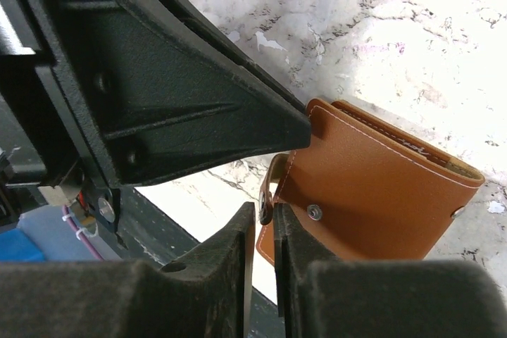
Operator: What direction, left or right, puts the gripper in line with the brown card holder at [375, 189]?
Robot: right
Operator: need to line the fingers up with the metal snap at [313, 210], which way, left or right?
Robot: right
